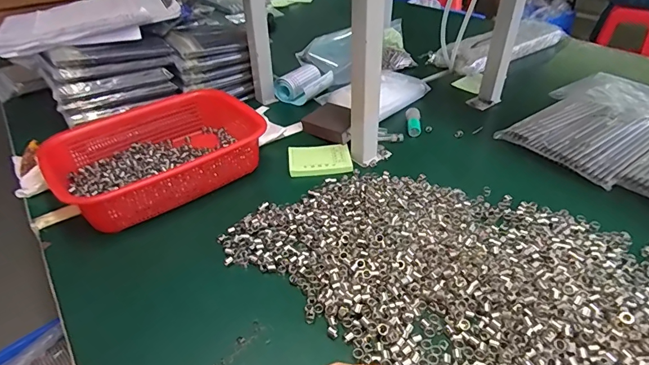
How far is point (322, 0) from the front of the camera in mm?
1746

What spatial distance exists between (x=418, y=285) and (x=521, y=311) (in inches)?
3.91

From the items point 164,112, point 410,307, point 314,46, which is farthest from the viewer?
point 314,46

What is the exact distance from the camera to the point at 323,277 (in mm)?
446

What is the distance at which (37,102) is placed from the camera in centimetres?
98.9

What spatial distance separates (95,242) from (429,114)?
61.9 centimetres

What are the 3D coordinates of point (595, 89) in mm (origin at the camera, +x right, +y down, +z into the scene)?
(502, -172, 769)

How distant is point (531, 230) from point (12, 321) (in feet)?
6.80

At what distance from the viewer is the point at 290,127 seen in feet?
2.42

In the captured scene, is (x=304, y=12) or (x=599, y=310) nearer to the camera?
(x=599, y=310)

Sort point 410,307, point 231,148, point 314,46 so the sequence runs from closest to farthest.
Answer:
point 410,307 < point 231,148 < point 314,46

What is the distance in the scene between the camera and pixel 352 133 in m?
0.66

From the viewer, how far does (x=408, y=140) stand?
70.6 centimetres

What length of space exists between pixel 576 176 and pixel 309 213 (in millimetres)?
399

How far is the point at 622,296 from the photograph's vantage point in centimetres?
40.7

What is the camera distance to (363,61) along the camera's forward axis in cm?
55.2

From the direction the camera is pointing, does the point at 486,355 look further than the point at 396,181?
No

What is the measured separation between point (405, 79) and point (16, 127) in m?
0.93

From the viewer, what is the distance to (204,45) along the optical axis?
76.3cm

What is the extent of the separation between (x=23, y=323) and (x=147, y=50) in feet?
5.39

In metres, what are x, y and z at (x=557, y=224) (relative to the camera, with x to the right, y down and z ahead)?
(0.293, 0.053, 0.515)

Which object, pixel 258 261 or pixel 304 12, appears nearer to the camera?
pixel 258 261

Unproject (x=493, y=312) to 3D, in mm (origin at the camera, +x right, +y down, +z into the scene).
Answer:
(166, 128, 397)
